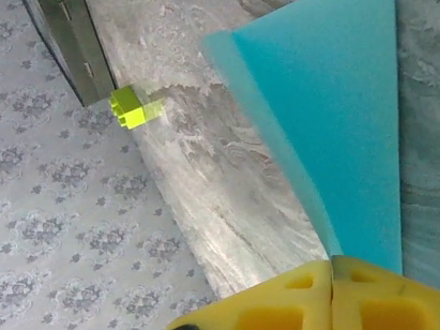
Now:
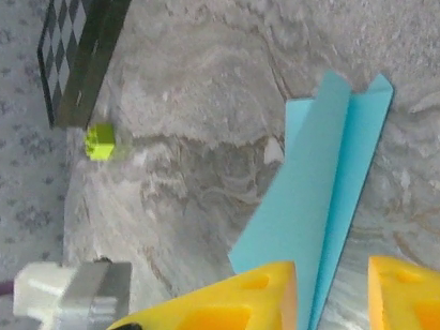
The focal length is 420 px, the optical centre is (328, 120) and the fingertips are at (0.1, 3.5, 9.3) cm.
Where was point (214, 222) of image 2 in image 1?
[251, 181]
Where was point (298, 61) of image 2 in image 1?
out of view
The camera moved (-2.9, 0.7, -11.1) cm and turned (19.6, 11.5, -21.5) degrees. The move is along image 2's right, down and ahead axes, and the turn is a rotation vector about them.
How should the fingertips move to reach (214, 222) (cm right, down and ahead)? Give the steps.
Match in image 1: (251, 181)
Lens distortion: small
Without the rotation = (251, 181) rotated by (-19.6, -11.5, 21.5) degrees = (96, 291)
Parallax in x = 96 − 214 = -118 px
Pixels from centre = 96 − 328 = -232 px
Depth = (focal length × move right − pixels from centre × move ahead) ÷ parallax = (420 × (-2.9) − (-232) × (-11.1)) ÷ (-118) = (-1218 − 2575.2) ÷ (-118) = -3793.2 ÷ (-118) = 32.1 cm
Right of the camera = (x − centre x) × depth ÷ focal length = (214 − 328) × 32.1 ÷ 420 = -8.7 cm
Down from the camera = (y − centre y) × depth ÷ focal length = (222 − 120) × 32.1 ÷ 420 = 7.8 cm
From the fingertips = (right, down, depth) − fingertips = (-8.7, 7.8, 32.1) − (0.1, 3.5, 9.3) = (-8.8, 4.3, 22.8) cm
Between the fingers? no
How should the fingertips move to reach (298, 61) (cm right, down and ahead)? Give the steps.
Match in image 1: out of view, so can't triangulate
Depth by eye ≈ 26.6 cm
Right of the camera = (x − centre x) × depth ÷ focal length = (298 − 328) × 26.6 ÷ 420 = -1.9 cm
Down from the camera = (y − centre y) × depth ÷ focal length = (61 − 120) × 26.6 ÷ 420 = -3.7 cm
From the fingertips = (right, down, depth) − fingertips = (-1.9, -3.7, 26.6) − (0.1, 3.5, 9.3) = (-2.0, -7.2, 17.3) cm
Between the fingers? no
